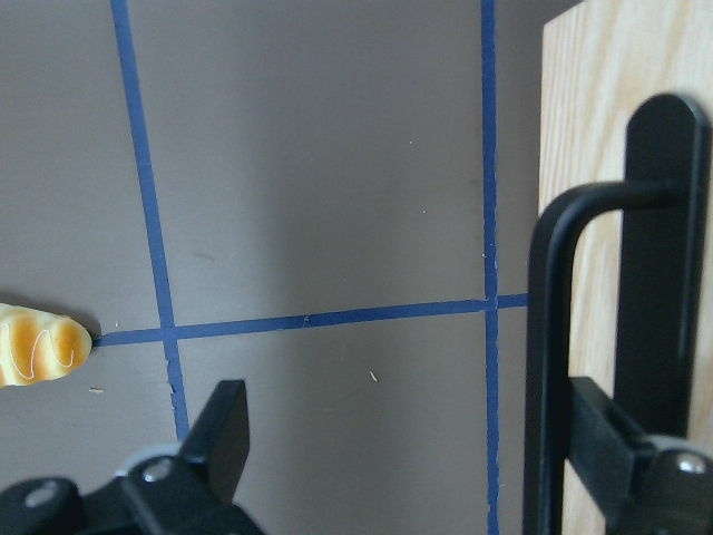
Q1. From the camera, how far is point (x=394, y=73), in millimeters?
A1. 348

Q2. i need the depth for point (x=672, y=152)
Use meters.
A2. 0.133

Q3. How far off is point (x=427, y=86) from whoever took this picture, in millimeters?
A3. 351

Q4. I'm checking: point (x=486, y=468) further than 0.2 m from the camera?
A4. Yep.

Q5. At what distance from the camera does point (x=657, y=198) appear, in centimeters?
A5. 13.1

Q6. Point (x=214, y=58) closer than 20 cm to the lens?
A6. Nope.

